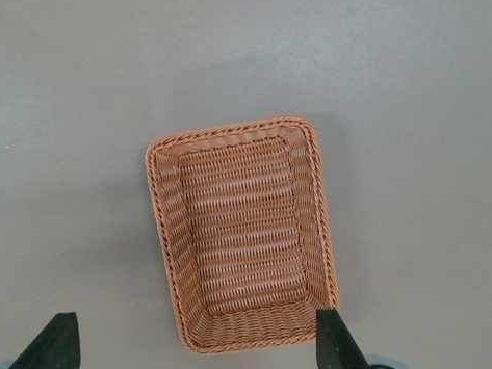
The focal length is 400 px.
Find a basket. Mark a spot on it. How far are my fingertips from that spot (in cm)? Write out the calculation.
Where the fingertips would meet: at (198, 317), depth ≈ 16.4 cm
Basket: at (237, 189), depth ≈ 63.1 cm
Forward = object depth - fingertip depth = 63.1 - 16.4 = 46.7 cm
Right of the fingertips ≈ 3.1 cm
Down from the fingertips ≈ -3.1 cm
Total distance = sqrt(forward^2 + right^2 + down^2) = sqrt(46.7^2 + 3.1^2 + (-3.1)^2) = 46.9 cm
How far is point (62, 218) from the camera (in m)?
0.661
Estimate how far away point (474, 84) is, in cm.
58.8
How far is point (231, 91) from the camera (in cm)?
61.2
